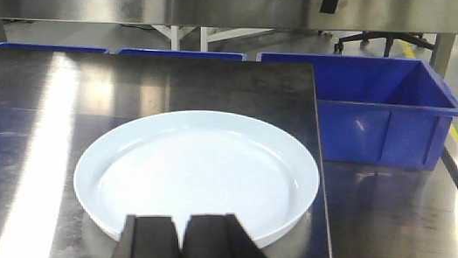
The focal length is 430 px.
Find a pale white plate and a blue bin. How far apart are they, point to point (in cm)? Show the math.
Pale white plate: pixel (179, 164), depth ≈ 36.9 cm
Blue bin: pixel (386, 109), depth ≈ 91.7 cm
Offset across the image ≈ 44.4 cm
Depth offset = 91.7 - 36.9 = 54.8 cm
Straight-line distance = √(offset across the image² + depth offset²) = √(44.4² + 54.8²) = 70.5 cm
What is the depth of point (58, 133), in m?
0.431
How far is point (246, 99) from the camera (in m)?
0.488
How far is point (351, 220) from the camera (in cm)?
88.4
